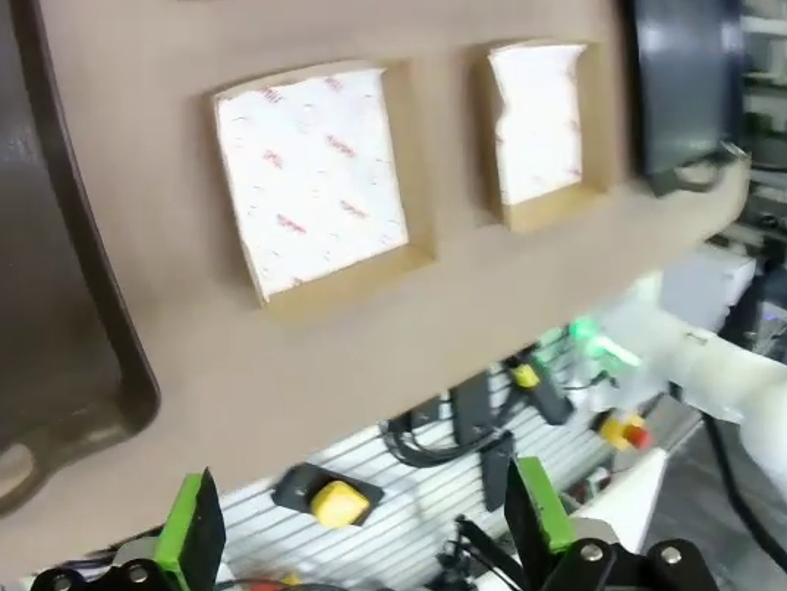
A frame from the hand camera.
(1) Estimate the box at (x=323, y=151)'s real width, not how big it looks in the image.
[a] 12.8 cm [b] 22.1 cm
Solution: a
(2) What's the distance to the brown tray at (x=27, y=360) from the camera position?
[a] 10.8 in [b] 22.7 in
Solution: a
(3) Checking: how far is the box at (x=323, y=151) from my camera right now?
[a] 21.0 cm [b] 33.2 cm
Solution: b
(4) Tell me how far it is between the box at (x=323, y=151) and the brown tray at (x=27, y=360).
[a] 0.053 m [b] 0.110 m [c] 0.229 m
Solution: c
